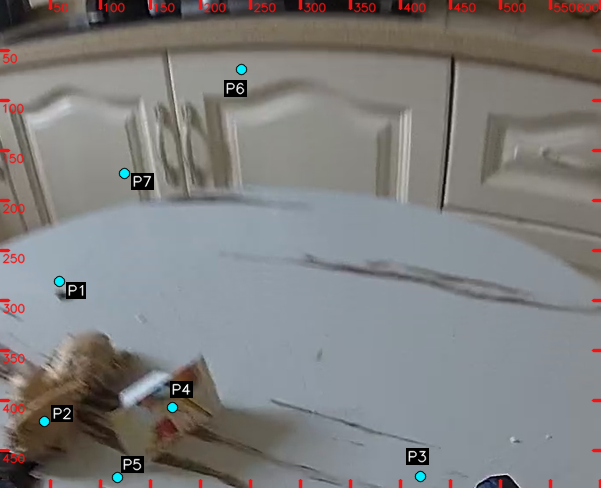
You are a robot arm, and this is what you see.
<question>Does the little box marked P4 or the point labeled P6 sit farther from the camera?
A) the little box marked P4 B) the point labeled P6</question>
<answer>B</answer>
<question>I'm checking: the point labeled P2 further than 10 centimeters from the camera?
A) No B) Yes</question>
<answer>B</answer>
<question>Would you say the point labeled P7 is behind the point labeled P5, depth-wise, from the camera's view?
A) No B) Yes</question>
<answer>B</answer>
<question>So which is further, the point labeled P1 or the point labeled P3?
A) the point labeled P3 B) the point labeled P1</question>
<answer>B</answer>
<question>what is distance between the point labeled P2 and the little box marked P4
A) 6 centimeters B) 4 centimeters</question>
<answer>A</answer>
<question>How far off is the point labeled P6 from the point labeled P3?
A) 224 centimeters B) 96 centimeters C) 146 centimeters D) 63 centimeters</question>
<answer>D</answer>
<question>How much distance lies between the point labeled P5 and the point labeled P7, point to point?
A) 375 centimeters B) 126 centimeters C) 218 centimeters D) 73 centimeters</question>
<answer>D</answer>
